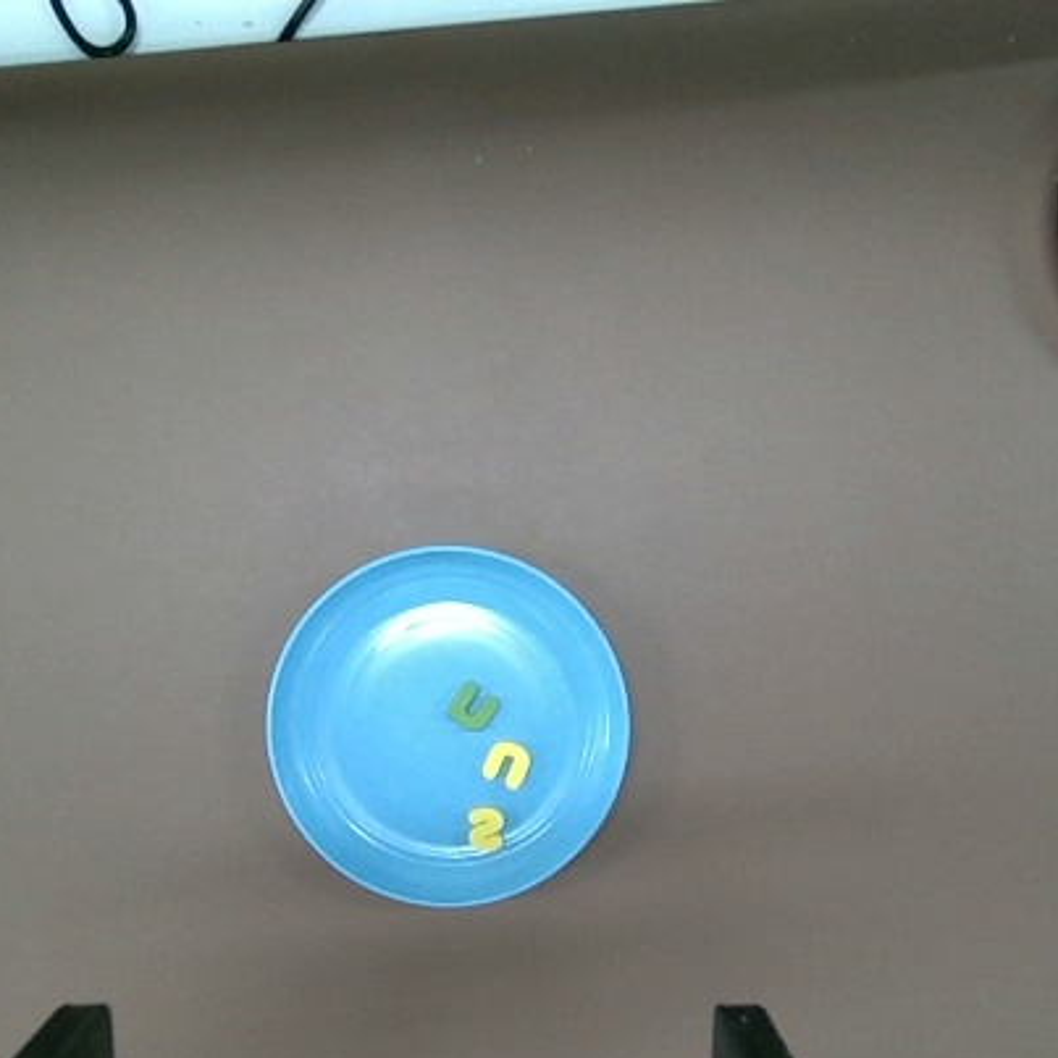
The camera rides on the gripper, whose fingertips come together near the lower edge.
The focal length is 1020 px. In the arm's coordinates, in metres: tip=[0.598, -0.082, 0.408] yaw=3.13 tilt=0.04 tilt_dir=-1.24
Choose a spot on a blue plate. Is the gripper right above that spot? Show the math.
Blue plate: pixel (447, 697)
Spot straight below the gripper: (475, 718)
Offset right in the picture: about -0.015 m
Offset up in the picture: about 0.013 m
Picture right, in the arm's axes = (cos(yaw), sin(yaw)) = (cos(3.13), sin(3.13)) = (-1.000, 0.012)
Picture up, in the arm's axes = (-sin(yaw), cos(yaw)) = (-0.012, -1.000)
Move = offset right * picture right + offset up * picture up = -0.015 * (-1.000, 0.012) + 0.013 * (-0.012, -1.000) = (0.015, -0.013) m
New position = tip + move = (0.598, -0.082) + (0.015, -0.013) = (0.613, -0.095) m
Length of the move = sqrt(0.015^2 + (-0.013)^2) = 0.01985 m
Lined up (within 0.02 m)? 0.01985 < 0.02, so yes
